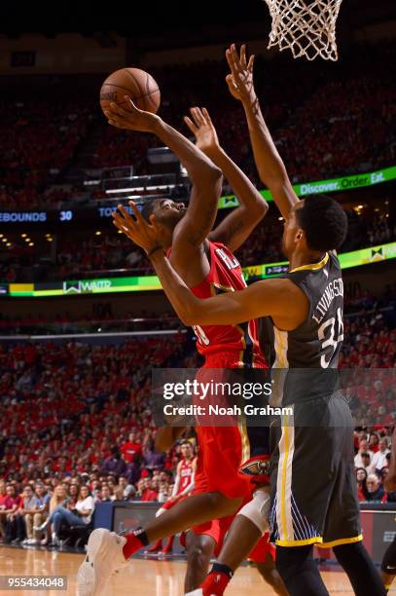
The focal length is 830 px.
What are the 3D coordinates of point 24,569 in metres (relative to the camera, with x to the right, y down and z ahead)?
(-1.90, 2.98, 9.13)

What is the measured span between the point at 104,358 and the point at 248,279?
4.84 m

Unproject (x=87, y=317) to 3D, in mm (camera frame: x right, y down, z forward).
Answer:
(-3675, 661, 27547)

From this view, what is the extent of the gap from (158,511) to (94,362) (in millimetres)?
14185

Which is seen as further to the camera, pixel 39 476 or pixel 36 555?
pixel 39 476

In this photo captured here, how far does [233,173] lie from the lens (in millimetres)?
4730

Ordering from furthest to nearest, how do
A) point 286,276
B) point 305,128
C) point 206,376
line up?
point 305,128, point 206,376, point 286,276

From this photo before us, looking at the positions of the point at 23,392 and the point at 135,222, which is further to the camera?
the point at 23,392

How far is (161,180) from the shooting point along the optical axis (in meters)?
24.2

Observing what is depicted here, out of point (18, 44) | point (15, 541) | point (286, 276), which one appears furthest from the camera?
point (18, 44)

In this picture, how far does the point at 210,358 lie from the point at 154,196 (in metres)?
19.5

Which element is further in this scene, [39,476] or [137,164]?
[137,164]

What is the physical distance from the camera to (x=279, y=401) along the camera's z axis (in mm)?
3461

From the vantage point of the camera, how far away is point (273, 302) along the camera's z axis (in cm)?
331

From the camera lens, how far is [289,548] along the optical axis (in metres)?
3.23

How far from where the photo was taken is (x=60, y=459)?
59.6ft

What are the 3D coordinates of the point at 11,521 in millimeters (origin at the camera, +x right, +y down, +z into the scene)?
(-3232, 3863, 14383)

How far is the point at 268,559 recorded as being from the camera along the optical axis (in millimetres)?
4598

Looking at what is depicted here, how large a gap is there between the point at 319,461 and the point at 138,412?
1722 centimetres

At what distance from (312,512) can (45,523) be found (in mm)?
10791

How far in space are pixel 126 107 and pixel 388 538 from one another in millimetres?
6396

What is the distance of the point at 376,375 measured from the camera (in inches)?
589

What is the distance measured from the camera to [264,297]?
129 inches
